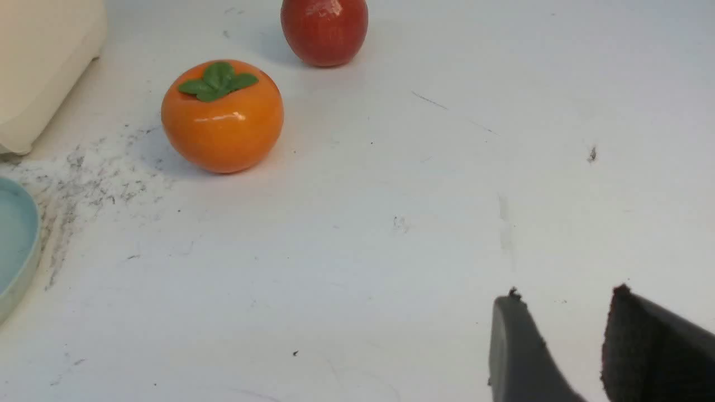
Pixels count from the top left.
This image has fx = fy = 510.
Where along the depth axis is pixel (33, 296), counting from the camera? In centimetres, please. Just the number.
29.3

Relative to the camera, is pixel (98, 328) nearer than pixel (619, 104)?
yes

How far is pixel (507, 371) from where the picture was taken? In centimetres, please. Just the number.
8.5

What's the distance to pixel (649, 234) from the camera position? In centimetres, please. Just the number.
30.4

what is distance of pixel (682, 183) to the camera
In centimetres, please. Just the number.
33.6

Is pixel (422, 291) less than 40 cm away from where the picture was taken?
yes

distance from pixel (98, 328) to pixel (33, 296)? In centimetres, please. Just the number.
5.3

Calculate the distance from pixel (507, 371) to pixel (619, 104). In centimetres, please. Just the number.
38.8

